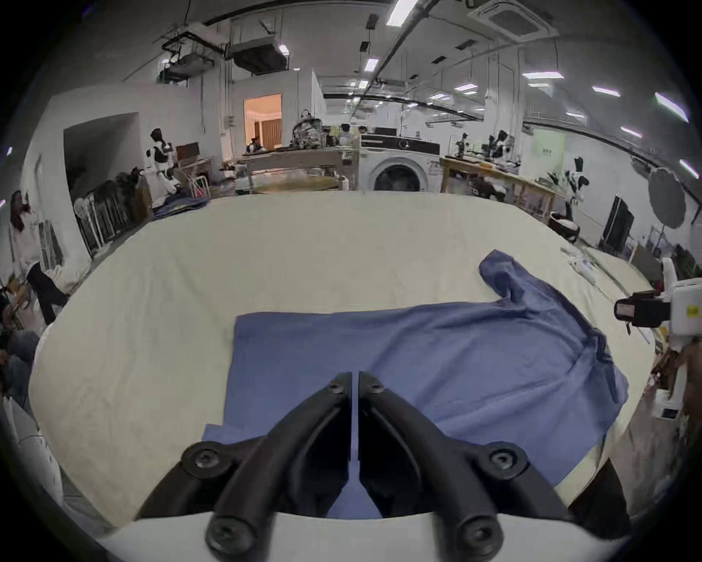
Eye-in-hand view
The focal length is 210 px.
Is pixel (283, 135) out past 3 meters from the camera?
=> yep
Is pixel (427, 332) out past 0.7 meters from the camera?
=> nope
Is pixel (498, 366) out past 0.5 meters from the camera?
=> nope
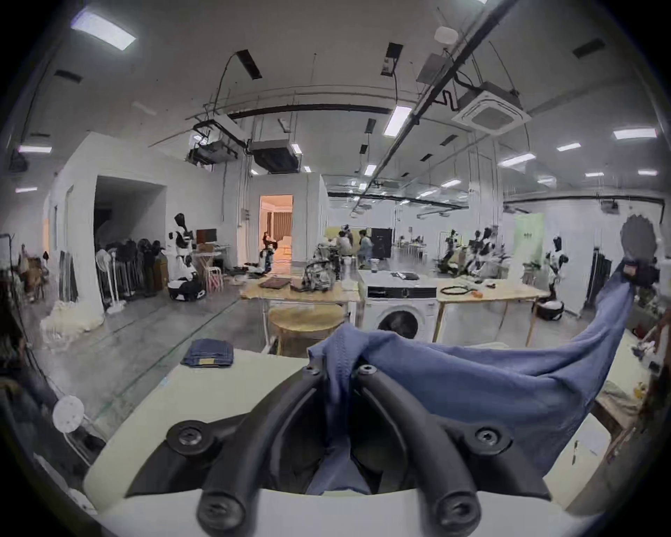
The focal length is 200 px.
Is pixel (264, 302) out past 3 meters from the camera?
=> nope
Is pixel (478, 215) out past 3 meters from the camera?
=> yep
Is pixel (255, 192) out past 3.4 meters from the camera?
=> yep
